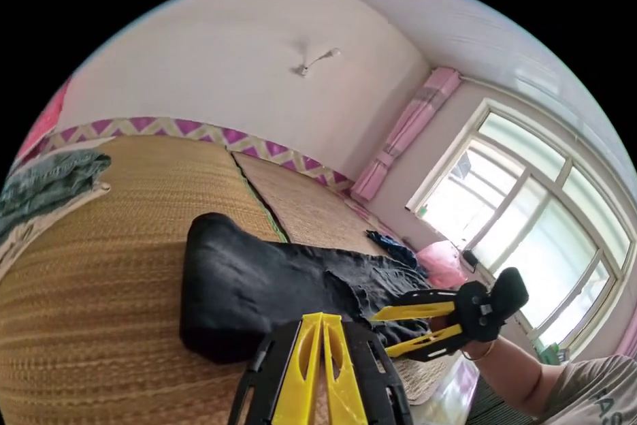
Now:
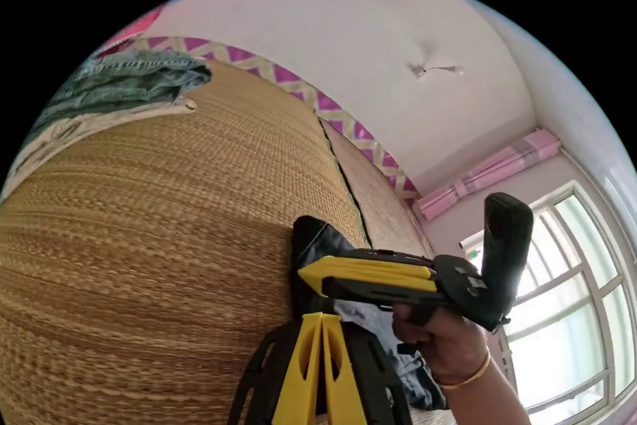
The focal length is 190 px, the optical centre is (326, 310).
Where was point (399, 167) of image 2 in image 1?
[322, 164]
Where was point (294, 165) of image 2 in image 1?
[195, 198]
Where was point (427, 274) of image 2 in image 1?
moved
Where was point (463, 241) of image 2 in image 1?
[408, 203]
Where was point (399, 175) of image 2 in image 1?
[326, 172]
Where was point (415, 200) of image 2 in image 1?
[350, 188]
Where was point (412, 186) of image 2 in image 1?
[342, 177]
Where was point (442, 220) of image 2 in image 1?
[381, 194]
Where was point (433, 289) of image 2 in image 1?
moved
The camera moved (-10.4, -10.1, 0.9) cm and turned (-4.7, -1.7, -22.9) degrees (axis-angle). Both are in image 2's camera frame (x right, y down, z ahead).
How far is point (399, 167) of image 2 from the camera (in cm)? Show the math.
Match in image 1: (322, 164)
Lens distortion: too large to triangulate
Depth by eye: about 155.6 cm
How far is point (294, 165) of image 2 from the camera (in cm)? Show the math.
Match in image 1: (195, 198)
Lens distortion: too large to triangulate
Depth by eye: about 31.9 cm
